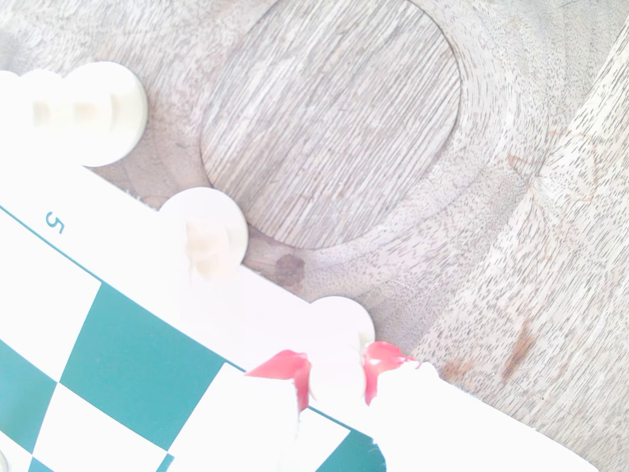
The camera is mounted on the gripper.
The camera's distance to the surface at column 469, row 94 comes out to 4.6 in.
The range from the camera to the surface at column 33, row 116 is 2.8 in.
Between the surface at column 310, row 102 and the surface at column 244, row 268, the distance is 1.6 in.
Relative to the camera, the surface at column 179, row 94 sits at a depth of 4.6 in.
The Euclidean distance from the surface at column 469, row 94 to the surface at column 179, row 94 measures 2.6 in.
